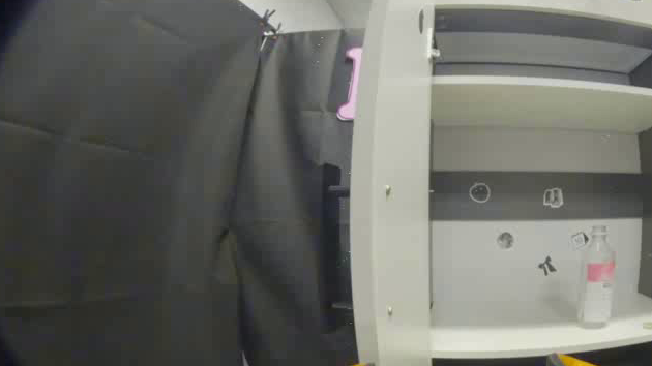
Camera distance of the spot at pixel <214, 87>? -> Roughly 107 cm.
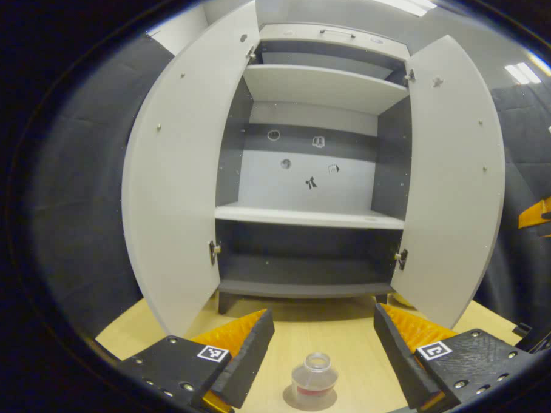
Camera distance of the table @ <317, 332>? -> Roughly 40 cm.
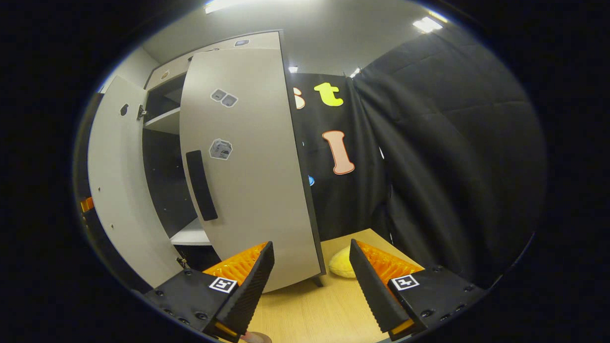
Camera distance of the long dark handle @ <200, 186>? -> Roughly 25 cm.
